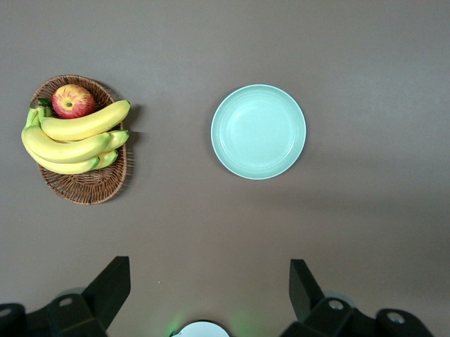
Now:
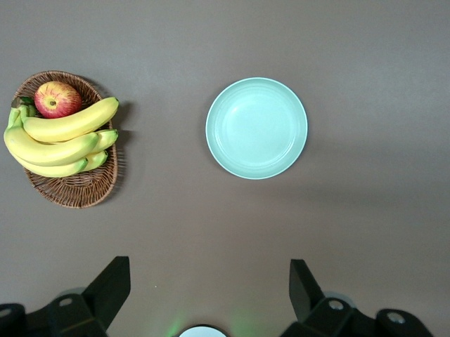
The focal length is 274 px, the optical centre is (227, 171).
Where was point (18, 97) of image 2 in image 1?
[36, 98]
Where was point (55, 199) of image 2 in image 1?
[66, 196]
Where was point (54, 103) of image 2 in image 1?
[70, 105]
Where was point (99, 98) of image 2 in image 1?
[112, 101]
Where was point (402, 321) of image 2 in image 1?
on the gripper
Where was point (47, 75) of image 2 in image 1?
[64, 79]
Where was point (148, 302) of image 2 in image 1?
[151, 297]
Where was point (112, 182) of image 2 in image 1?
[121, 180]
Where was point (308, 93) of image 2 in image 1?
[307, 99]
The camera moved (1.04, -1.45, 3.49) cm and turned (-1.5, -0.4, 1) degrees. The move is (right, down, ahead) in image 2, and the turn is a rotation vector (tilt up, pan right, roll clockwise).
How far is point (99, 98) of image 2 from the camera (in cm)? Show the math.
Match in image 1: (112, 101)
Lens distortion: small
Without the rotation = (112, 101) rotated by (1.5, 0.4, -1) degrees = (112, 96)
Parallax in x = 112 - 99 = 13 px
Pixels from centre = 112 - 227 = -115 px
Depth = (focal length * move right - pixels from centre * move ahead) / parallax = (274 * 1.04 - (-115) * 3.49) / 13 = (284.96 - (-401.35)) / 13 = 686.31 / 13 = 52.8 cm
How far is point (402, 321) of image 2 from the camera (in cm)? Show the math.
Match in image 1: it moves with the camera, so can't triangulate
Depth ≈ 9.3 cm
